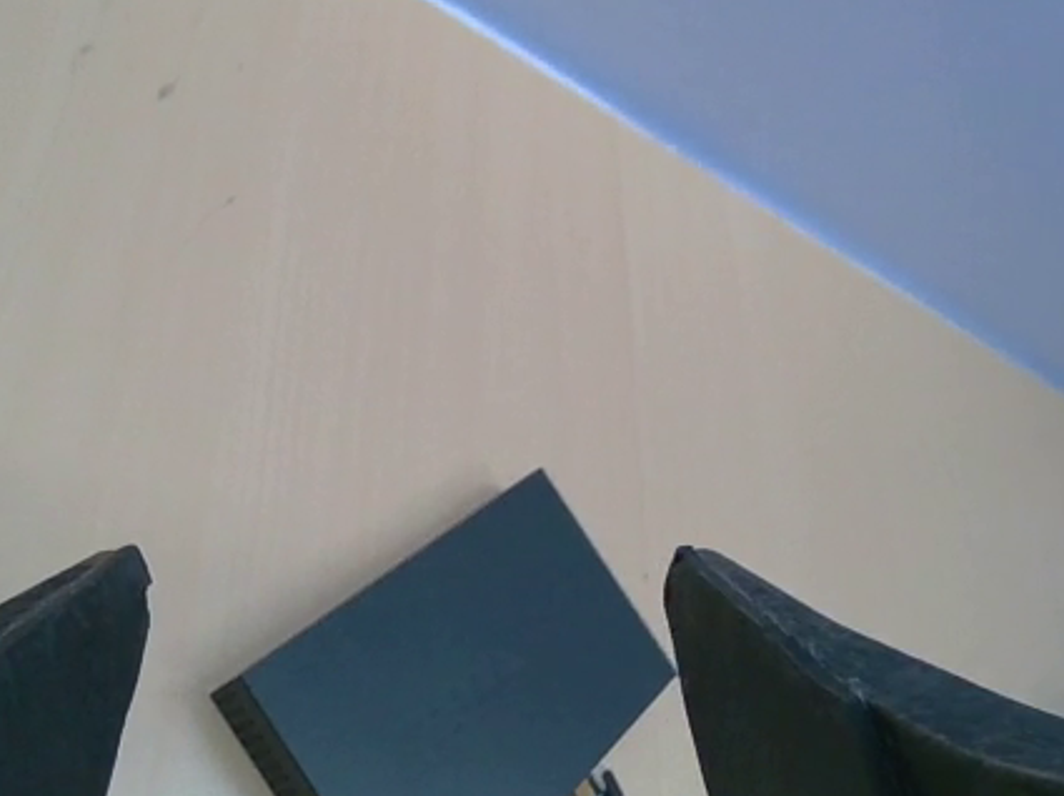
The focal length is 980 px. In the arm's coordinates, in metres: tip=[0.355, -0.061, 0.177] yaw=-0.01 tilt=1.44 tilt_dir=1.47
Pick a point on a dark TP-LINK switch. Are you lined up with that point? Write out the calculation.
Dark TP-LINK switch: at (424, 724)
Going straight down, the gripper lands at: (94, 782)
Error right in the image ≈ 0.095 m
Error up in the image ≈ 0.024 m
Image right, in the arm's axes = (cos(yaw), sin(yaw)) = (cos(-0.01), sin(-0.01)) = (1.000, -0.010)
Image up, in the arm's axes = (-sin(yaw), cos(yaw)) = (0.010, 1.000)
Move = error right × image right + error up × image up = 0.095 × (1.000, -0.010) + 0.024 × (0.010, 1.000) = (0.095, 0.023) m
Target = tip + move = (0.355, -0.061) + (0.095, 0.023) = (0.450, -0.038) m
Length of the move = √(0.095² + 0.023²) = 0.098 m
Lined up (within 0.02 m)? 0.098 ≥ 0.02, so no
